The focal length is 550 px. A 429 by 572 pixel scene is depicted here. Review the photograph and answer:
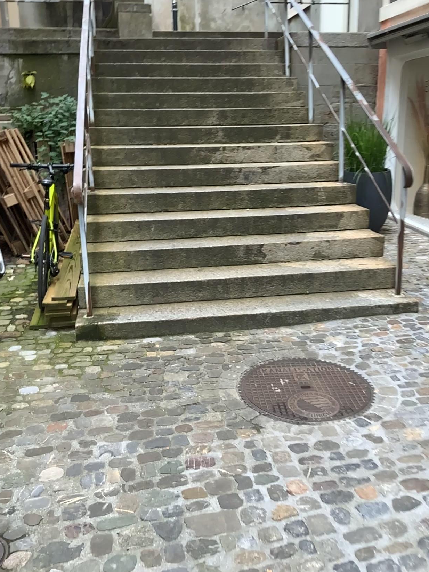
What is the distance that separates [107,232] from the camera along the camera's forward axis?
443 centimetres

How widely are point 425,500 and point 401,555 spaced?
310mm

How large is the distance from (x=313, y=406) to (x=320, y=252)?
186cm

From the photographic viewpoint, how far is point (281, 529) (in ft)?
6.62

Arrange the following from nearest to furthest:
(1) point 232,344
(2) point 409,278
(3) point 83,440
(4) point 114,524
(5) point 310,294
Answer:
(4) point 114,524, (3) point 83,440, (1) point 232,344, (5) point 310,294, (2) point 409,278

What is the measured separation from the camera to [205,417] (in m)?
2.76

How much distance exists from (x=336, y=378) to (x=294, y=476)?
3.05ft

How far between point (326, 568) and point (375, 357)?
1676 millimetres

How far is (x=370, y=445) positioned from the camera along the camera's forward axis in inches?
97.4

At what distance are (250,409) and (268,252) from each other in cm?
182

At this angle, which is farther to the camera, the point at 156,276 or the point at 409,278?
the point at 409,278

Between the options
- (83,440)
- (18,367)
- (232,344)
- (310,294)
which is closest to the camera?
(83,440)

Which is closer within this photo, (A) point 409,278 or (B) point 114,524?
(B) point 114,524

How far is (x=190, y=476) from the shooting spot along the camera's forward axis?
230 cm

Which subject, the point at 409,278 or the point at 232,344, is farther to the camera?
the point at 409,278

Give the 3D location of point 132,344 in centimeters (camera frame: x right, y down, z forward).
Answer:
(-52, 37, 354)

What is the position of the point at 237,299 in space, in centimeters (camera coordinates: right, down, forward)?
(16, 10, 394)

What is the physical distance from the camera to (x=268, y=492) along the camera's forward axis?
86.7 inches

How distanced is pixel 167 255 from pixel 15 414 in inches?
73.4

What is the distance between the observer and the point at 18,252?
4.74 m

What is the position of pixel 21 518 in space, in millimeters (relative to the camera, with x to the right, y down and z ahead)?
(-724, 872, 2085)

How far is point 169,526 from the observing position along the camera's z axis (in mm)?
2038

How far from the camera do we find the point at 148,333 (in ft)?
12.1
